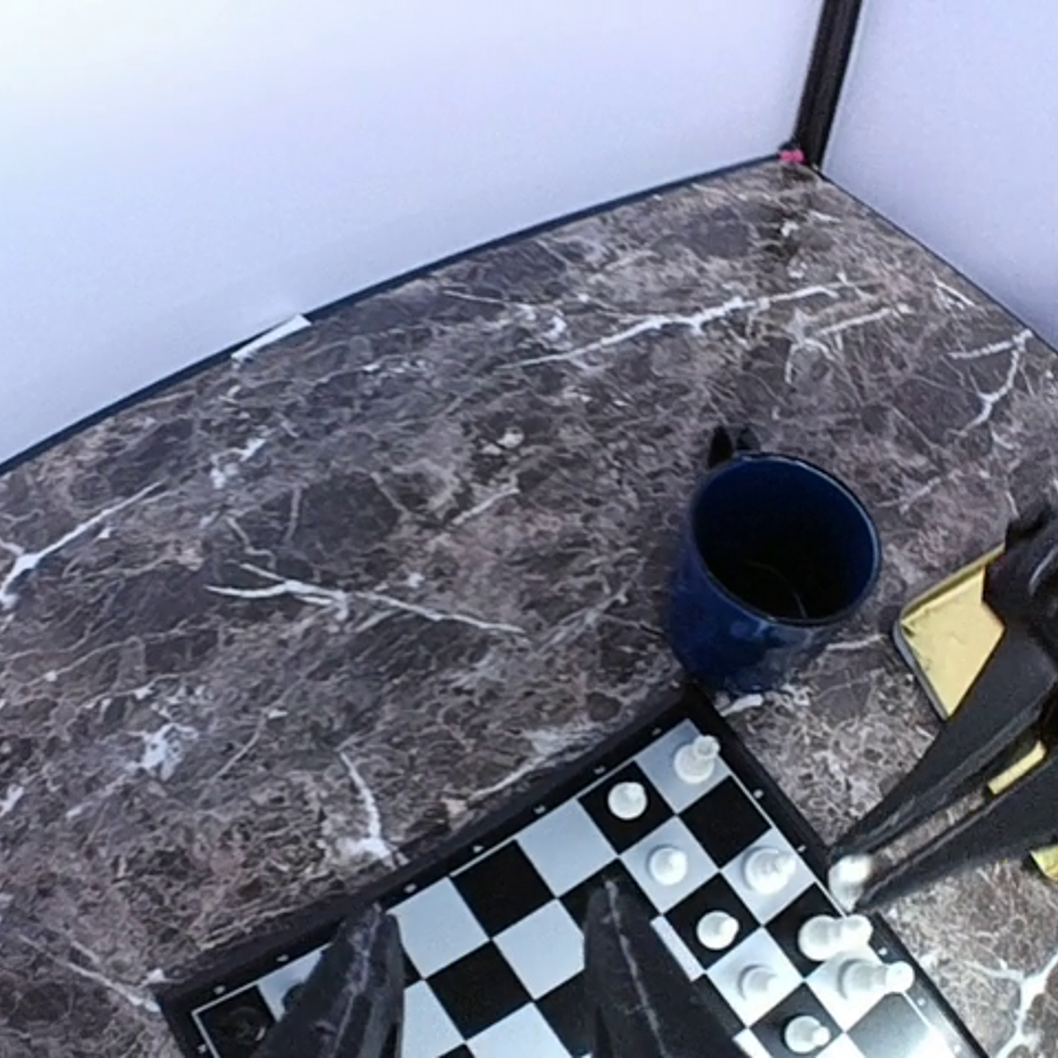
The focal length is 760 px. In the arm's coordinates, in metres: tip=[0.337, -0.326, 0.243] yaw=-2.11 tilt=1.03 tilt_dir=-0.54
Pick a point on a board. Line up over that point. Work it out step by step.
Board: at (488, 913)
Where the gripper would land: (496, 974)
Offset right in the image ≈ -0.003 m
Offset up in the image ≈ 0.027 m
Image right, in the arm's axes = (cos(yaw), sin(yaw)) = (cos(-2.11), sin(-2.11)) = (-0.513, -0.858)
Image up, in the arm's axes = (-sin(yaw), cos(yaw)) = (0.858, -0.513)
Move = offset right × image right + offset up × image up = -0.003 × (-0.513, -0.858) + 0.027 × (0.858, -0.513) = (0.025, -0.011) m
Target = tip + move = (0.337, -0.326) + (0.025, -0.011) = (0.362, -0.337) m
Length of the move = √(0.025² + (-0.011)²) = 0.027 m
Already lined up (within 0.02 m)? 0.027 ≥ 0.02, so no
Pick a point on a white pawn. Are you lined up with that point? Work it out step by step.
White pawn: at (695, 761)
Where the gripper would land: (496, 974)
Offset right in the image ≈ 0.089 m
Offset up in the image ≈ 0.089 m
Image right, in the arm's axes = (cos(yaw), sin(yaw)) = (cos(-2.11), sin(-2.11)) = (-0.513, -0.858)
Image up, in the arm's axes = (-sin(yaw), cos(yaw)) = (0.858, -0.513)
Move = offset right × image right + offset up × image up = 0.089 × (-0.513, -0.858) + 0.089 × (0.858, -0.513) = (0.031, -0.122) m
Target = tip + move = (0.337, -0.326) + (0.031, -0.122) = (0.368, -0.448) m
Length of the move = √(0.031² + (-0.122)²) = 0.126 m
Lined up (within 0.02 m)? 0.126 ≥ 0.02, so no
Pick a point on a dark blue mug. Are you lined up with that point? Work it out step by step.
Dark blue mug: at (776, 556)
Where the gripper would land: (496, 974)
Offset right in the image ≈ 0.149 m
Offset up in the image ≈ 0.194 m
Image right, in the arm's axes = (cos(yaw), sin(yaw)) = (cos(-2.11), sin(-2.11)) = (-0.513, -0.858)
Image up, in the arm's axes = (-sin(yaw), cos(yaw)) = (0.858, -0.513)
Move = offset right × image right + offset up × image up = 0.149 × (-0.513, -0.858) + 0.194 × (0.858, -0.513) = (0.090, -0.227) m
Target = tip + move = (0.337, -0.326) + (0.090, -0.227) = (0.427, -0.553) m
Length of the move = √(0.090² + (-0.227)²) = 0.244 m
Lined up (within 0.02 m)? 0.244 ≥ 0.02, so no
